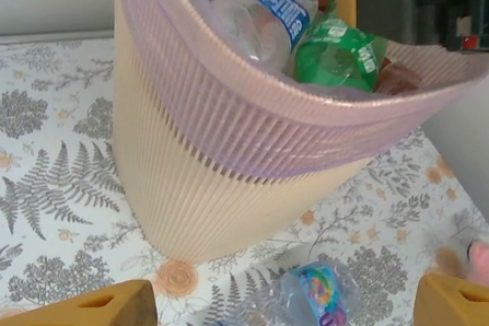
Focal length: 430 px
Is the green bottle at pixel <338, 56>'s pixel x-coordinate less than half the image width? no
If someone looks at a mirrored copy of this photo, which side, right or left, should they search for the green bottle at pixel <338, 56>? left
